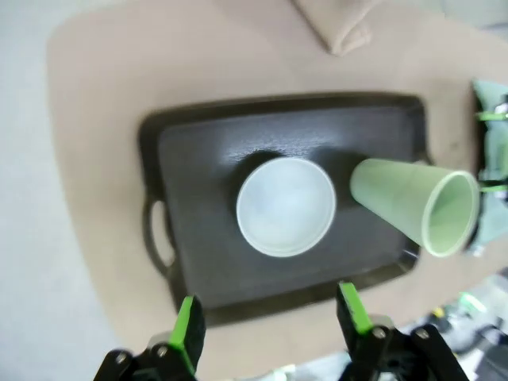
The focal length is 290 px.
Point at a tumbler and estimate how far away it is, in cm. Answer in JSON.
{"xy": [413, 206], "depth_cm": 25.8}
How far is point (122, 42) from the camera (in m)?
0.275
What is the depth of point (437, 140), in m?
0.456
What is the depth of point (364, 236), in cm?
44.3
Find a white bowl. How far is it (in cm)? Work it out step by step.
Pixel: (286, 206)
Edge pixels: (236, 207), (336, 207)
Size in pixels = 336 - 236 = 100 px
Real size ≈ 12.8 cm
Depth = focal length * real size / size in pixels = 290 * 12.8 / 100 = 37.1 cm
